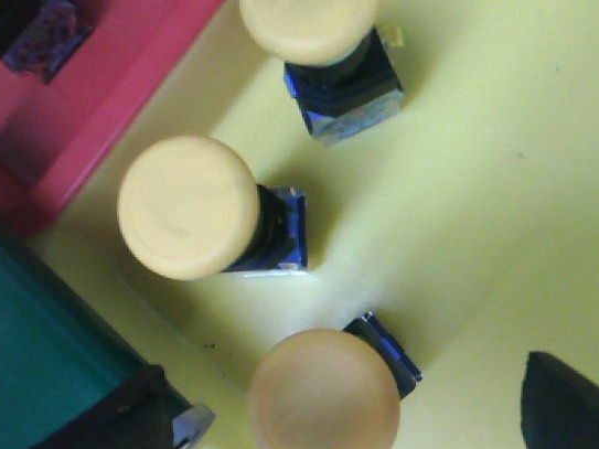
[request] Is the gripper located left or right of the yellow button near x=188, y=193 in the camera view?
[reply] right
[request] To end up at the red tray near x=53, y=129, does the yellow button near x=188, y=193 have to move farther from the camera or closer to it?
[reply] farther
[request] Horizontally in the image, which side of the red tray near x=53, y=129 is the gripper on?
[reply] right
[request] Which side of the yellow tray near x=510, y=220 are the jaws on in the picture, left or right?
[reply] left
[request] Determine whether the yellow tray near x=510, y=220 is down or up from the red tray near x=53, y=129 in the image.
[reply] down
